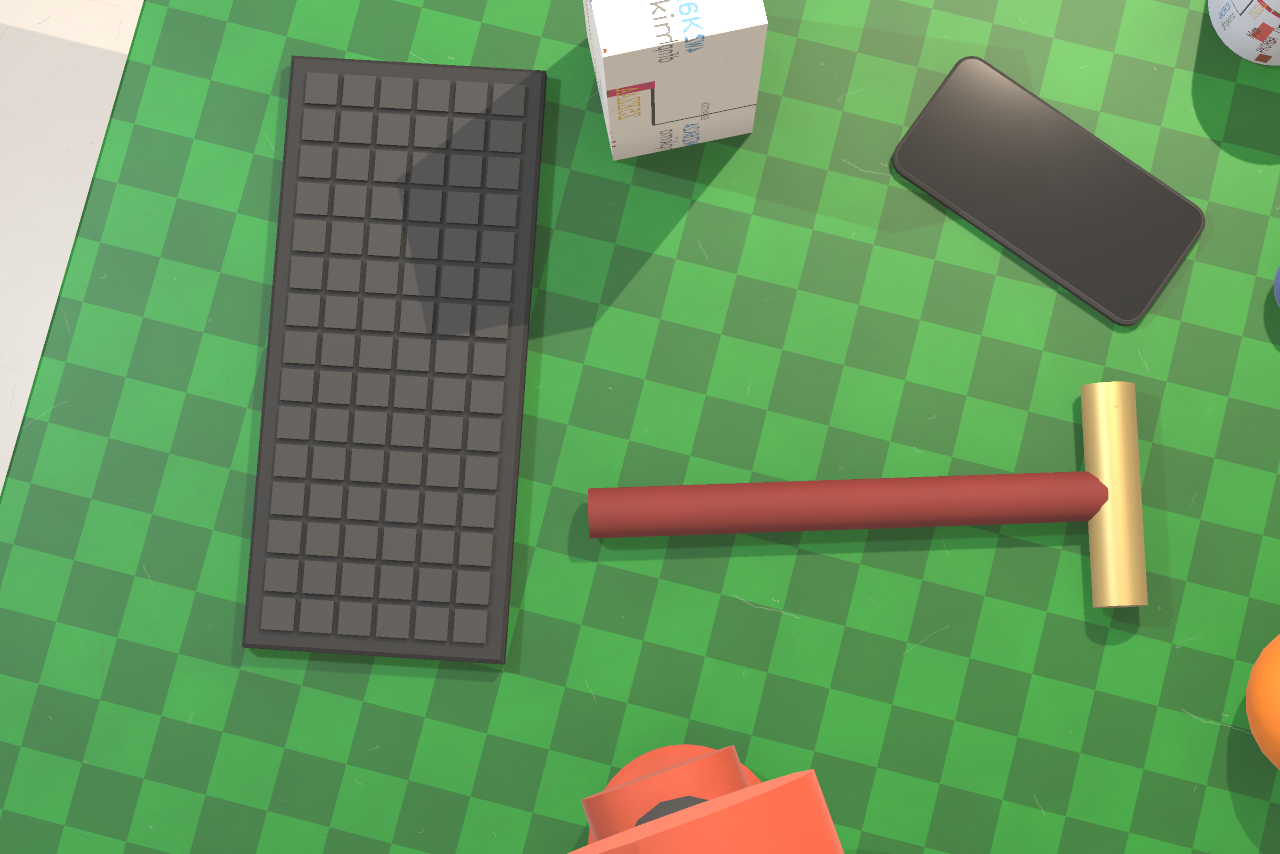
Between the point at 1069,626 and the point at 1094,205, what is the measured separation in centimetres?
21.2

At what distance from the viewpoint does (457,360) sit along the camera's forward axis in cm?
115.6

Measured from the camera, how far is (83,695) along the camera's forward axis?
115.5 cm

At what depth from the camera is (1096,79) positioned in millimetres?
1187

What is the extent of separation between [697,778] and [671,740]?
165 mm

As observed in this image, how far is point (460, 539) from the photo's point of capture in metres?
1.145

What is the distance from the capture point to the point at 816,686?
3.777 feet

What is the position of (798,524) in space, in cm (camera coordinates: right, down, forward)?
(7.8, 4.8, 114.0)

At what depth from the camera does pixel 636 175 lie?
3.884ft

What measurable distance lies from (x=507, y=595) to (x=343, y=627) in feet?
0.269

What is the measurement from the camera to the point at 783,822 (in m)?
0.517

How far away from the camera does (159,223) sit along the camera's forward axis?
118.4 centimetres

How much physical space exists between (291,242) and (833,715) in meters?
0.360

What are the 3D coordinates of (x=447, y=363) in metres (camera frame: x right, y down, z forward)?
(-0.096, -0.032, 1.156)
